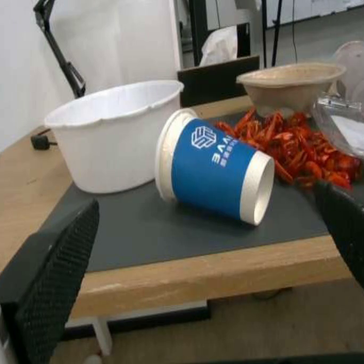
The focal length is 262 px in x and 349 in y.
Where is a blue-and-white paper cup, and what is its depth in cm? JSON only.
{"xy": [212, 171], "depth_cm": 26.6}
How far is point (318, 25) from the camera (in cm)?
253.5
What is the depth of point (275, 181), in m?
0.338
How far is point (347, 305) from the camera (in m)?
1.126
